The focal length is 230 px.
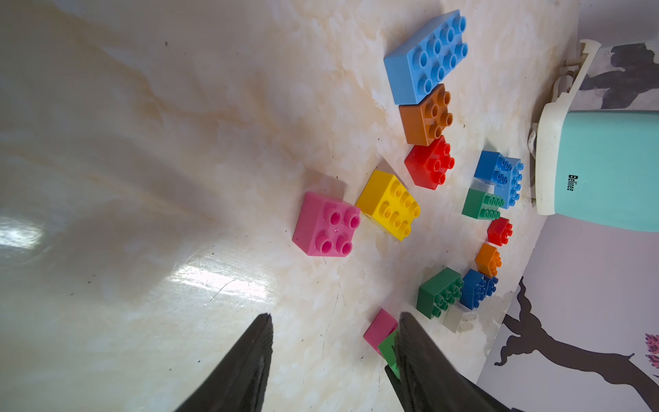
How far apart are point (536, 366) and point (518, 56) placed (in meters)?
0.73

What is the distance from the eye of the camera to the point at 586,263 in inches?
23.86

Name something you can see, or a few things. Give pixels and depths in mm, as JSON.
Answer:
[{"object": "loose pink brick", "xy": [326, 225], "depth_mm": 128}, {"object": "yellow brick", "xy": [389, 203], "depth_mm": 159}]

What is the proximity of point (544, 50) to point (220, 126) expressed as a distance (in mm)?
449

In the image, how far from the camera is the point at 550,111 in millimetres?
338

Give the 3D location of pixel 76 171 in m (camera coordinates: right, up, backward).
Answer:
(-0.088, 0.009, -0.079)

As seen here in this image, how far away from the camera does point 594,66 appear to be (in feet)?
1.21

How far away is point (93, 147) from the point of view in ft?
0.26

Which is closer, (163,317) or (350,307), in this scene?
(163,317)

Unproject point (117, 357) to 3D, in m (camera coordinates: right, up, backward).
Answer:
(-0.093, -0.065, -0.100)

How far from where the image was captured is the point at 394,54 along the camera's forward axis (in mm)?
144

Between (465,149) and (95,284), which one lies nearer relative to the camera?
(95,284)

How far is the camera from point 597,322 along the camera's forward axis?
0.56 m

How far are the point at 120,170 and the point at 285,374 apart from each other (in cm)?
15.8

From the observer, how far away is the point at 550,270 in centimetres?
64.5

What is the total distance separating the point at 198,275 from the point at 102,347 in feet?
0.14

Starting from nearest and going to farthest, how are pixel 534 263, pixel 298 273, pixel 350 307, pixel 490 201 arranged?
pixel 298 273
pixel 350 307
pixel 490 201
pixel 534 263

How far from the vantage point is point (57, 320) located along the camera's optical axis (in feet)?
0.28
